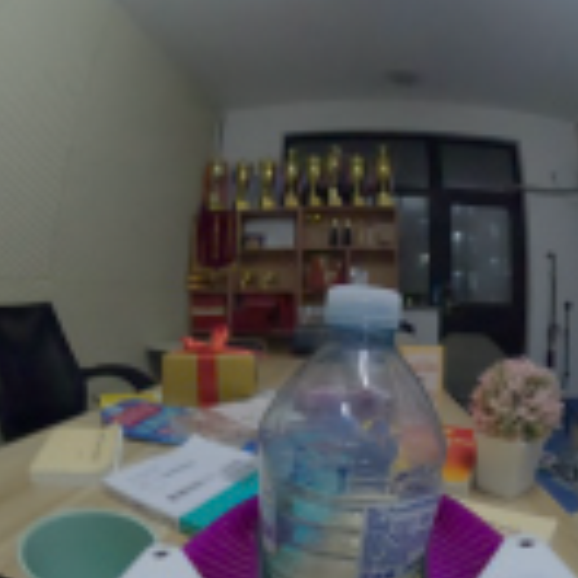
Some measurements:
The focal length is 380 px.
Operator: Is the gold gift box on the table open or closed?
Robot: The gold gift box is closed and tied with a red ribbon.
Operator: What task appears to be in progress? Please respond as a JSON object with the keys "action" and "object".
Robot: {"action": "grasping or moving", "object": "clear plastic bottle"}
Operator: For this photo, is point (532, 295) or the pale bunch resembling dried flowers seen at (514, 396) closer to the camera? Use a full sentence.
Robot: For point (532, 295) versus the pale bunch resembling dried flowers seen at (514, 396), closer to the camera is the pale bunch resembling dried flowers seen at (514, 396).
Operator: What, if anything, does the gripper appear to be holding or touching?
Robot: The purple gripper appears to be holding a clear plastic bottle, which stands between its fingers.
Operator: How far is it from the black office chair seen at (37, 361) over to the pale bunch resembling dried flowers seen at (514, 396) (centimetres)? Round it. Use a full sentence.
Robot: The 3D distance between the black office chair seen at (37, 361) and the pale bunch resembling dried flowers seen at (514, 396) comes to 167 centimetres.
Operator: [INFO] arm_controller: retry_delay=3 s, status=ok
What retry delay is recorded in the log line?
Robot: 3 s
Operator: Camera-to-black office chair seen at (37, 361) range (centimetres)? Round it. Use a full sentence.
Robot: Measured from the camera, the black office chair seen at (37, 361) is 135 centimetres away.
